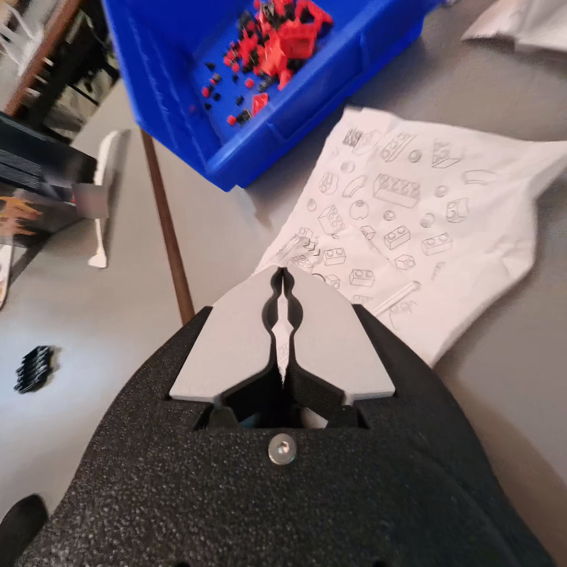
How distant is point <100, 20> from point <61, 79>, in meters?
My estimate is 0.346 m.
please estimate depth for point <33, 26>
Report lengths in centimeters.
Looks like 114.6 cm.
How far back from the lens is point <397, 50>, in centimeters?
The depth is 18.4 cm.
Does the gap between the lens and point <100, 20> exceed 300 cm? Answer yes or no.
no
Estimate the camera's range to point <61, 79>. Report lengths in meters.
About 1.181 m from the camera.
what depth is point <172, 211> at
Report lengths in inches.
I'd say 11.5 in.
